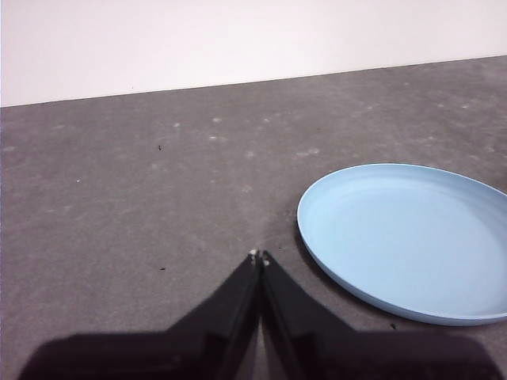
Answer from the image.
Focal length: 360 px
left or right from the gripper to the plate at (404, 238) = Right
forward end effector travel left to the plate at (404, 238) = 169 mm
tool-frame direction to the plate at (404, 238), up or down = Down
